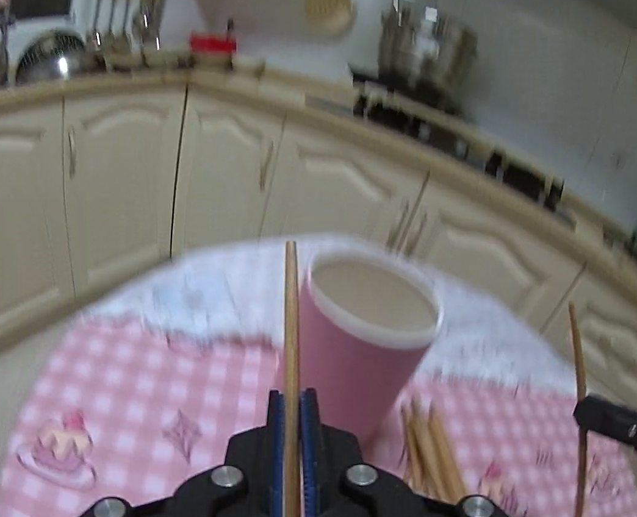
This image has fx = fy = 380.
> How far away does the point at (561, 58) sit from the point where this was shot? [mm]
The z-distance from the camera to the point at (561, 58) is 958 millimetres.
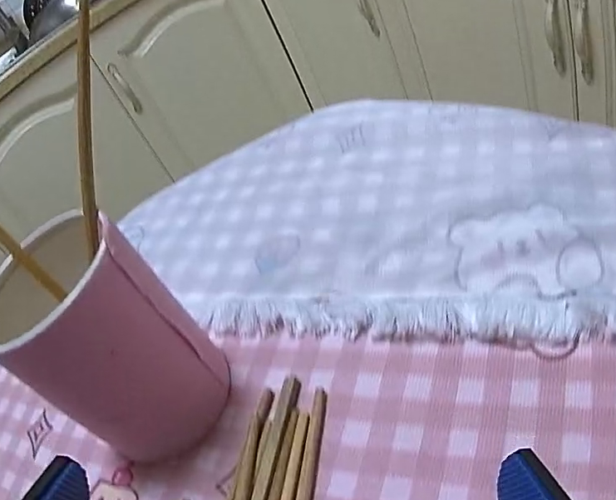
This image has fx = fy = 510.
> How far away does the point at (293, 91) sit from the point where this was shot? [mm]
The z-distance from the camera to the point at (293, 91) is 1365 millimetres.
